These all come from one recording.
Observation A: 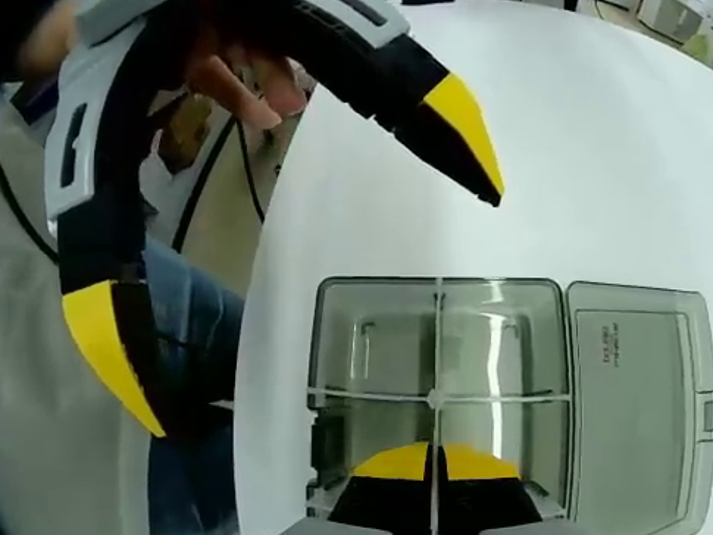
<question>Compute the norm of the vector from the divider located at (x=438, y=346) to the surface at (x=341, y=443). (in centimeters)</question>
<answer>~7.8 centimeters</answer>
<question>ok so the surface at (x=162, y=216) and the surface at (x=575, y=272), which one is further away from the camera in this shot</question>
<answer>the surface at (x=162, y=216)</answer>
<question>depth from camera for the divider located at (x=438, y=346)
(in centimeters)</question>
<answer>~16.9 centimeters</answer>
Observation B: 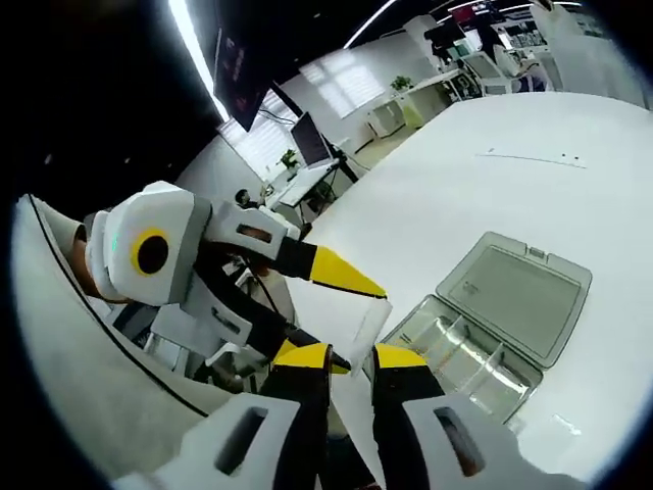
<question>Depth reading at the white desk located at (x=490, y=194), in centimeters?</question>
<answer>~32.1 centimeters</answer>
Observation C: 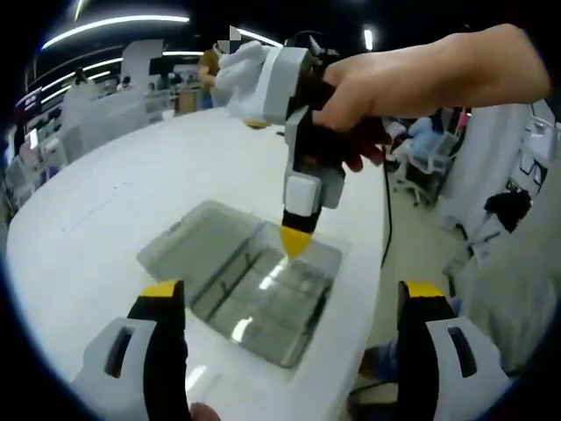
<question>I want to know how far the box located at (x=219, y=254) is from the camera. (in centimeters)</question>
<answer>~24.5 centimeters</answer>
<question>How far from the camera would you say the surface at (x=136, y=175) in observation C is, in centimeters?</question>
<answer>~38.0 centimeters</answer>
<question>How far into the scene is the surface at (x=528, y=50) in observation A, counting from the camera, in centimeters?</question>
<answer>~28.6 centimeters</answer>
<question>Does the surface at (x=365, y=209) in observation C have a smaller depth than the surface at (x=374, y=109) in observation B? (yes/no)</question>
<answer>yes</answer>
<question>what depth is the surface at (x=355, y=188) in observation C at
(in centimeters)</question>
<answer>~47.6 centimeters</answer>
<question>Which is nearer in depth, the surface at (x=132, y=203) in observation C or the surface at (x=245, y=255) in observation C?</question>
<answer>the surface at (x=245, y=255) in observation C</answer>
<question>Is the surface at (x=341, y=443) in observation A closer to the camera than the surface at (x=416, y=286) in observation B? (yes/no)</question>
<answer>yes</answer>
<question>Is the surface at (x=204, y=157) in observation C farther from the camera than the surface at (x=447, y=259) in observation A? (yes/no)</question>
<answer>yes</answer>
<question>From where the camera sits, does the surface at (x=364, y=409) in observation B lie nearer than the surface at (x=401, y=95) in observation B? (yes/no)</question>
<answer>yes</answer>
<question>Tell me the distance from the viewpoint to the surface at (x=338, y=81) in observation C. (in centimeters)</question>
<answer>~11.2 centimeters</answer>
